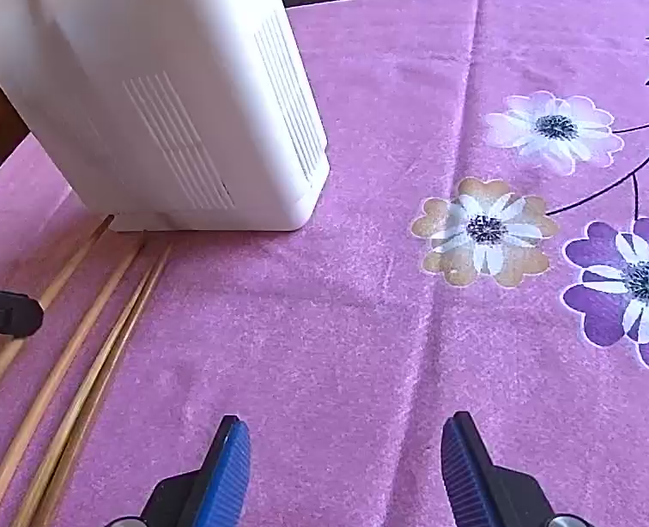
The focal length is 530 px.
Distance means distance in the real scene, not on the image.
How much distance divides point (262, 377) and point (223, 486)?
10.8 cm

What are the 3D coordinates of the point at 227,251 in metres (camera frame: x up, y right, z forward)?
(0.006, -0.047, 0.255)

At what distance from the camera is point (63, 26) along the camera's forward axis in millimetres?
177

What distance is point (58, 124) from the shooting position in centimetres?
22.5

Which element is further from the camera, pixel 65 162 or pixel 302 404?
pixel 65 162

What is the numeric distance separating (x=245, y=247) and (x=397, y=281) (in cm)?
7.9

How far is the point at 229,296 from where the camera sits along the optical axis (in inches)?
9.28

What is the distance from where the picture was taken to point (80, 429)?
20.6cm

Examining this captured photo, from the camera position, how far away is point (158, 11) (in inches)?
6.50

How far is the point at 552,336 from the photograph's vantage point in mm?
178

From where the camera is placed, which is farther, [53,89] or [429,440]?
[53,89]

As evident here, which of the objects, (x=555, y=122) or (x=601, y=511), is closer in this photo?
(x=601, y=511)

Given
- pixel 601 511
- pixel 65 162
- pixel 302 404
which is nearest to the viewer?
pixel 601 511

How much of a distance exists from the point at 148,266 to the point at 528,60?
0.851 feet

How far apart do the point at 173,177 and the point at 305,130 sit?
64mm

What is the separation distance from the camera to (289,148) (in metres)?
0.221

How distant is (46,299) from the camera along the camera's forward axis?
0.902 feet

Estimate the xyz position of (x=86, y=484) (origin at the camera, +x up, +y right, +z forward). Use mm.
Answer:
(-89, -99, 188)

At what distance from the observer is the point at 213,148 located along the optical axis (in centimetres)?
21.6

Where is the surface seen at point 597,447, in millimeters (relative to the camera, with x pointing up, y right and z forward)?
(-58, 88, 147)

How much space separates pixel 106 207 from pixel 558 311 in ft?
0.758

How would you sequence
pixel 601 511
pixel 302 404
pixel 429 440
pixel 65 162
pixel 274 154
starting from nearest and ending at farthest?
pixel 601 511
pixel 429 440
pixel 302 404
pixel 274 154
pixel 65 162

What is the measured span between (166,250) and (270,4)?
0.443 feet
